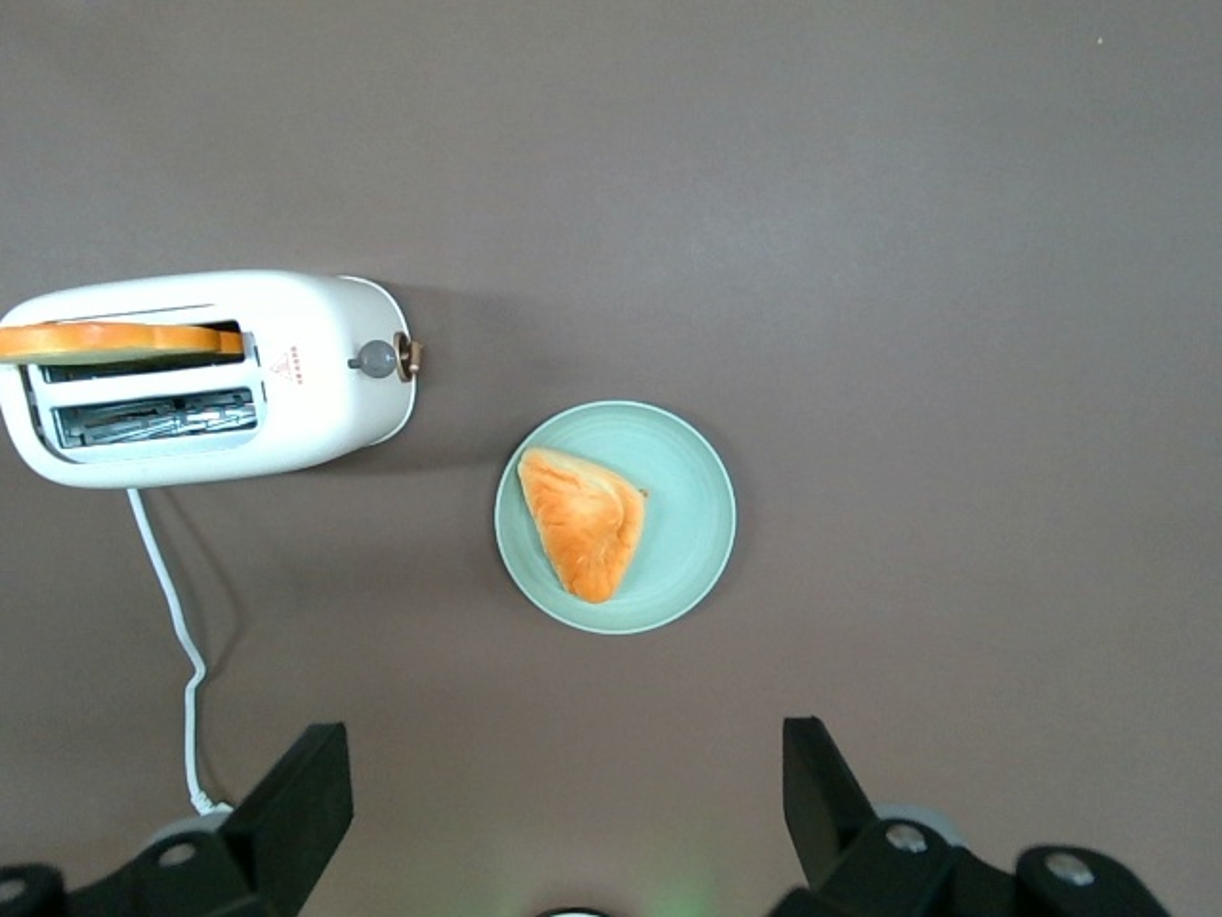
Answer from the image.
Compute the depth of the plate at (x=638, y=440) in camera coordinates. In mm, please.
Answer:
612 millimetres
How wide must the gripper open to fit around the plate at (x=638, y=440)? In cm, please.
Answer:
20.1 centimetres
